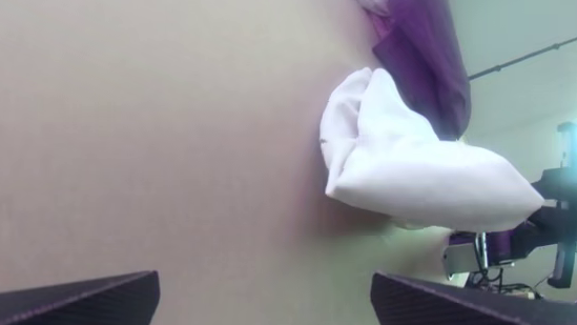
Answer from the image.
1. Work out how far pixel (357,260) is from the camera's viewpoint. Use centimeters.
Close to 40.0 cm.
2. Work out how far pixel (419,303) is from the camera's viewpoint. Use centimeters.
Close to 7.9 cm.
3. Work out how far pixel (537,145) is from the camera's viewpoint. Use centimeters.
Close to 156.8 cm.
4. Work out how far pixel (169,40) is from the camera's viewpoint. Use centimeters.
Close to 30.7 cm.
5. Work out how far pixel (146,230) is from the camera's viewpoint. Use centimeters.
Close to 24.9 cm.
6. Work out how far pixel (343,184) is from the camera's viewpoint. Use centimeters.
Close to 29.1 cm.
